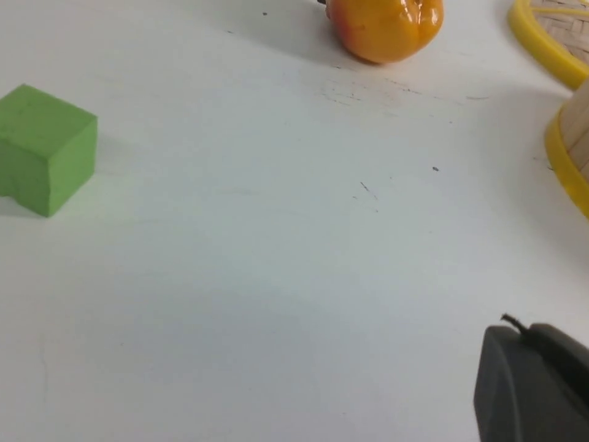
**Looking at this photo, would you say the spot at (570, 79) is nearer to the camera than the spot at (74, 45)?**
No

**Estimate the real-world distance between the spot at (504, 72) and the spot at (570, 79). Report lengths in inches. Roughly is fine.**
3 inches

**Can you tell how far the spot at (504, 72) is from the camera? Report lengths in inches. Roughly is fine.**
19 inches

